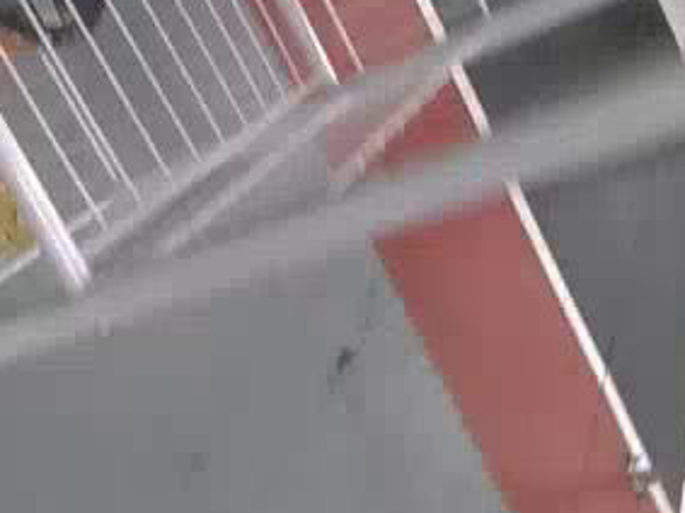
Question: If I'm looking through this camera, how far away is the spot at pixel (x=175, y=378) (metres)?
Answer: ~1.34 m

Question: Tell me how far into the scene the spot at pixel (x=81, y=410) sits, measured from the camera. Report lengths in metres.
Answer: ~1.18 m

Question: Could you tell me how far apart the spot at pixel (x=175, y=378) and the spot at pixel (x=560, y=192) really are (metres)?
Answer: ~2.08 m

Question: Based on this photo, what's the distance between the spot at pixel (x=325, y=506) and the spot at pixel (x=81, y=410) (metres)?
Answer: ~0.52 m

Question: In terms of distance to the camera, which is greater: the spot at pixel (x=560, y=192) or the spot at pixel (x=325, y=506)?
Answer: The spot at pixel (x=560, y=192)

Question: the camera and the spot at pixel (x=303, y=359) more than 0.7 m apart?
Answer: Yes

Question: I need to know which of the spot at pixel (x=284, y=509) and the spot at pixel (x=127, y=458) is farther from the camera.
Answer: The spot at pixel (x=284, y=509)

